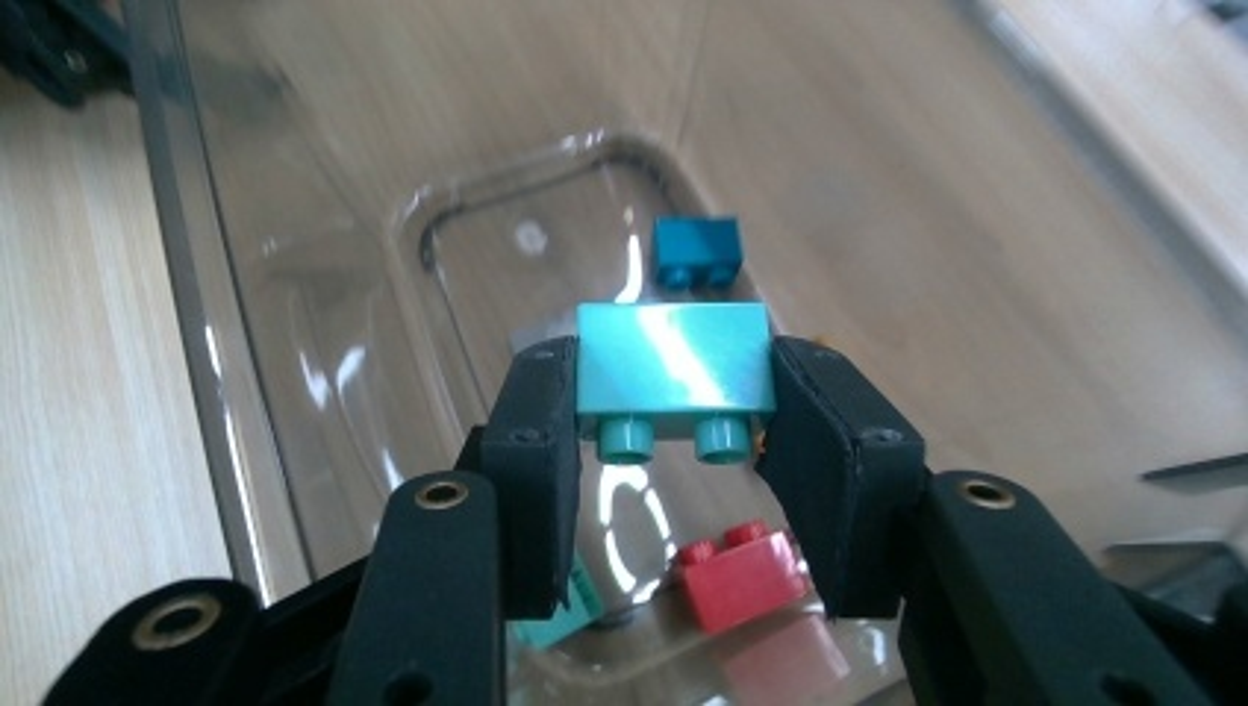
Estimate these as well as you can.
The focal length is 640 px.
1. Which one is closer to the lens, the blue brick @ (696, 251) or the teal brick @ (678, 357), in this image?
The teal brick.
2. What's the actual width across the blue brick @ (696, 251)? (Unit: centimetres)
Approx. 3 cm.
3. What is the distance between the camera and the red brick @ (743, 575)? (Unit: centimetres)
Approx. 18 cm.
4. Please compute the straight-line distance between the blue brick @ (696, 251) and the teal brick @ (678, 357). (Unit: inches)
Approx. 6 in.
